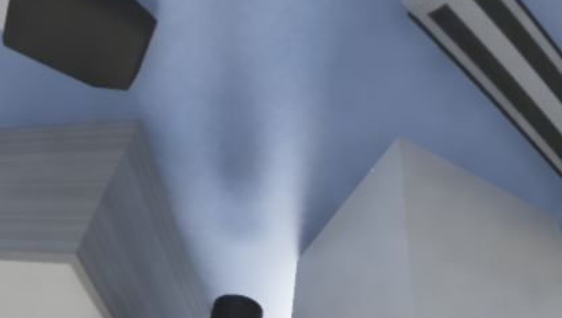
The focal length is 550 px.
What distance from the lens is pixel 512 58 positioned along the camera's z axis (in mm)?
73

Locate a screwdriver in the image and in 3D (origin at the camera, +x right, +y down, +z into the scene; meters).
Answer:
(541, 96), at (0.039, -0.010, 0.076)

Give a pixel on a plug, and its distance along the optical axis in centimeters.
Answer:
(57, 16), 8.3 centimeters

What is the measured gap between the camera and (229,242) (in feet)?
0.409

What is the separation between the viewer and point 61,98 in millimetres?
104

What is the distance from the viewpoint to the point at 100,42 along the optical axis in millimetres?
85

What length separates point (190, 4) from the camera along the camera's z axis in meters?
0.089

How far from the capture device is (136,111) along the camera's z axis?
104mm
